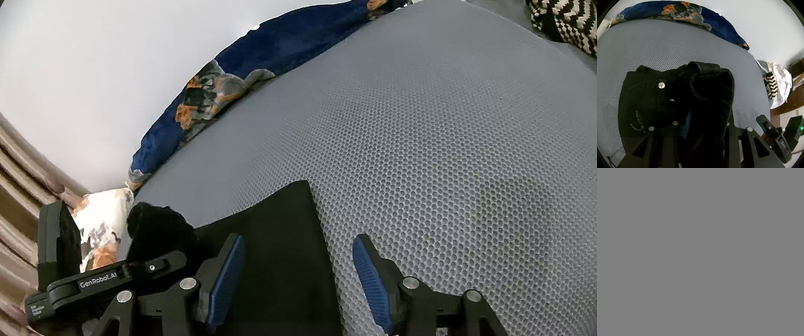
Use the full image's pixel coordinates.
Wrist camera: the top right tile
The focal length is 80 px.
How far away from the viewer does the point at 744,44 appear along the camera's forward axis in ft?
1.543

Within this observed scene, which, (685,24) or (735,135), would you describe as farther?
(685,24)

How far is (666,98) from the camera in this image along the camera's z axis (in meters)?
0.114

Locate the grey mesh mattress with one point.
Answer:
(674,51)

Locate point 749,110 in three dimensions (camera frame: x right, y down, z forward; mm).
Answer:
(207, 100, 290)

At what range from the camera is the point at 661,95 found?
11.3cm

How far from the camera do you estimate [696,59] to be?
0.258m

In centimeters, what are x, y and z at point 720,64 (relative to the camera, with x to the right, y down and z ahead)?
(7.8, -9.0, 30.4)

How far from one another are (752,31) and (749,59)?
0.253 meters

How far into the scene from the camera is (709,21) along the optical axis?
312 millimetres

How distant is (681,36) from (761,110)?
0.556 m

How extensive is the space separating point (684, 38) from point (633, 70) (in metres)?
0.226

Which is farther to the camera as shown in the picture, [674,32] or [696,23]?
[696,23]

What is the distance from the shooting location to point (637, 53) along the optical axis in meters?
0.171

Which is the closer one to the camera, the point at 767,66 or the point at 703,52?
the point at 703,52

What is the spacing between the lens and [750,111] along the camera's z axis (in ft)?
0.966

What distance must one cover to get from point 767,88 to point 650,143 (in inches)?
34.99

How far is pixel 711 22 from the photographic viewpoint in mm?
316
